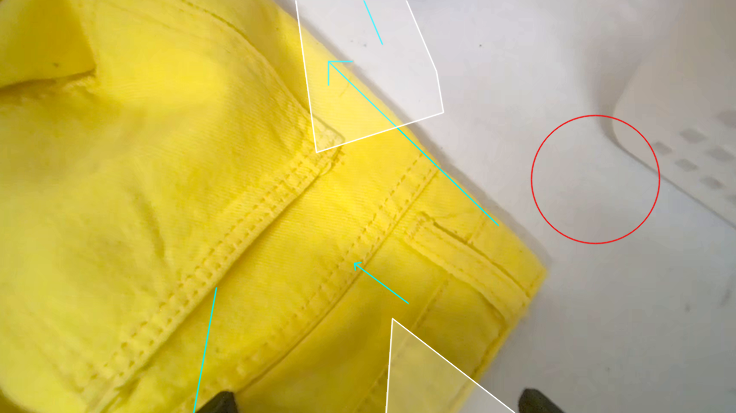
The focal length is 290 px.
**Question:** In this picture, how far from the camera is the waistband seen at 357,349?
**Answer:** 11.5 centimeters

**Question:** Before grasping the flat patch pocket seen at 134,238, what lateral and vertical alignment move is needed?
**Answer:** 7.9 centimeters left / 4.6 centimeters up

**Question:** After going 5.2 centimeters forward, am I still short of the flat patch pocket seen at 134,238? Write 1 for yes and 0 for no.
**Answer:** 0

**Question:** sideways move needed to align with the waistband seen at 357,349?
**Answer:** 0.6 centimeters left

